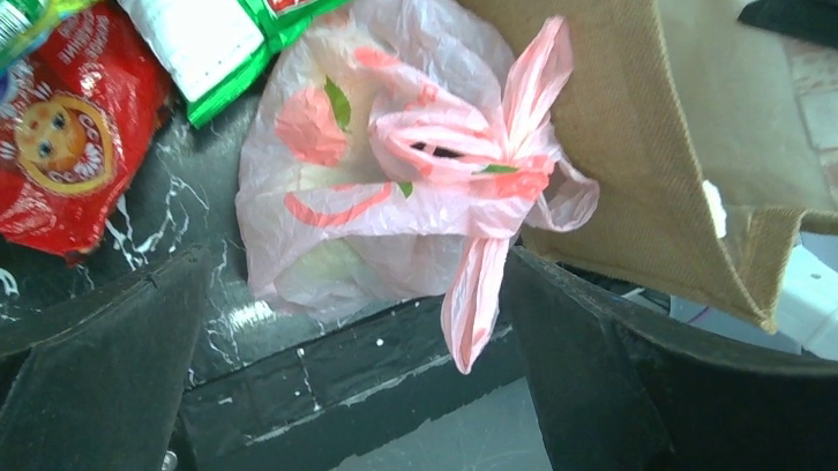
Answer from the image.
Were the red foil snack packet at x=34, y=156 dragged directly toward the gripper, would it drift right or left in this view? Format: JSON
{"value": "right"}

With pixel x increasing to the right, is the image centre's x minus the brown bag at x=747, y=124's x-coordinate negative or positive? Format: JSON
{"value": "negative"}

